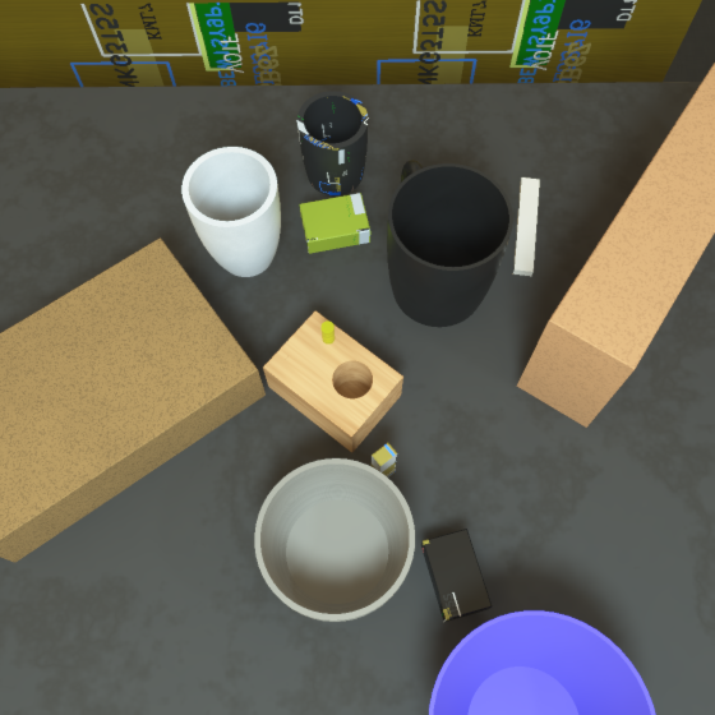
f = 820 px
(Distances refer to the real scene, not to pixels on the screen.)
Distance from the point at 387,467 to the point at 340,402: 5.6 cm
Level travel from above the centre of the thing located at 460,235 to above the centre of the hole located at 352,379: 11.7 cm
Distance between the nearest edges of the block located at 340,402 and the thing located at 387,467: 2.1 cm
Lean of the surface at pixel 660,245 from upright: 90°
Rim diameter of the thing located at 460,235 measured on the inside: 8.0 cm
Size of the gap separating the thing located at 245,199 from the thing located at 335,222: 2.2 cm
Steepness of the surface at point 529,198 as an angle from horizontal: 0°
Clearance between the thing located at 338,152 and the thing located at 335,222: 1.1 cm
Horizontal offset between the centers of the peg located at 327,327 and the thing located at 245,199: 11.6 cm
